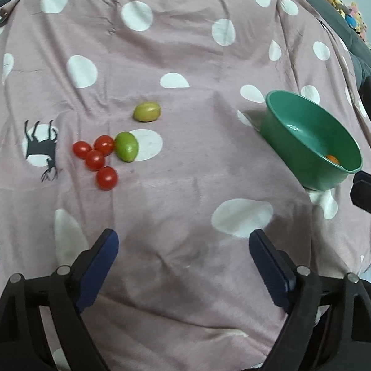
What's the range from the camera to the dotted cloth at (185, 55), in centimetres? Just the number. 34.4
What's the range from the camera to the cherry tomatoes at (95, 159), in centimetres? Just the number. 22.7
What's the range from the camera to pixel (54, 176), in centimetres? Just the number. 22.5
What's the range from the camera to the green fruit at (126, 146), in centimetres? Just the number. 24.0
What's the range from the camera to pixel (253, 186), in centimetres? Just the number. 24.0
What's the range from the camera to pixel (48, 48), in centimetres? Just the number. 21.1
